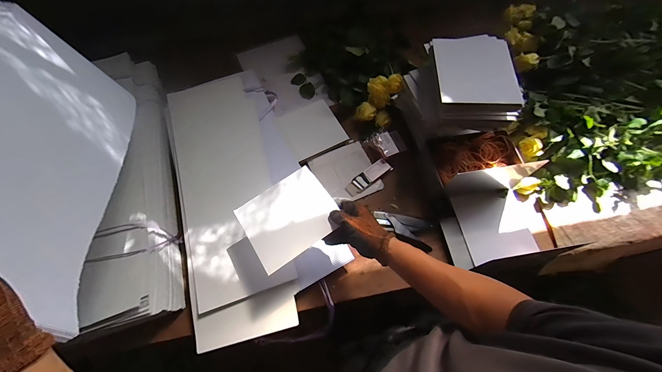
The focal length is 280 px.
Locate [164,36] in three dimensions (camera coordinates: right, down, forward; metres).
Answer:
(-0.568, -0.509, 0.962)

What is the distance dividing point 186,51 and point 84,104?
67.0 cm

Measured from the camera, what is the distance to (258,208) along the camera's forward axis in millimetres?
570

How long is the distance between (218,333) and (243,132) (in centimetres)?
46.8

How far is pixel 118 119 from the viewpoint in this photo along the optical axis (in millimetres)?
529

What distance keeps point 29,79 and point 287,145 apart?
1.474ft

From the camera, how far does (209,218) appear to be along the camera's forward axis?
2.137ft

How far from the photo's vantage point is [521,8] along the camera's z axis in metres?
0.793

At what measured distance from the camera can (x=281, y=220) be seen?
0.558 metres

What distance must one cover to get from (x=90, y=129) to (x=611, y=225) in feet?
3.637

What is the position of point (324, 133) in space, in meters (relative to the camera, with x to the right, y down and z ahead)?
(-0.019, -0.144, 0.776)

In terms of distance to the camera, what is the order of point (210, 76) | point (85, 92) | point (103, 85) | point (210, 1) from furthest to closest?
1. point (210, 76)
2. point (210, 1)
3. point (103, 85)
4. point (85, 92)

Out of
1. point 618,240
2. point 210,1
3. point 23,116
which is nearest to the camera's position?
point 23,116

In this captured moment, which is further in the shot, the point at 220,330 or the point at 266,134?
the point at 266,134

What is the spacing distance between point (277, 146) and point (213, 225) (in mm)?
240

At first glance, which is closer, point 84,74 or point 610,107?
point 84,74

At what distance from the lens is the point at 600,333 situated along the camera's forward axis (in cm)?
26.2

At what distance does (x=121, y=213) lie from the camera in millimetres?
603

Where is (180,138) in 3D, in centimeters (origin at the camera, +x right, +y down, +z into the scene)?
(-38.9, -12.3, 72.9)

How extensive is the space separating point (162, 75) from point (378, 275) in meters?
1.041

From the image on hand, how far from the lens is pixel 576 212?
2.354ft

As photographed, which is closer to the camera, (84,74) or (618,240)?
(84,74)

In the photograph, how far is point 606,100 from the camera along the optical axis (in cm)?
73.7
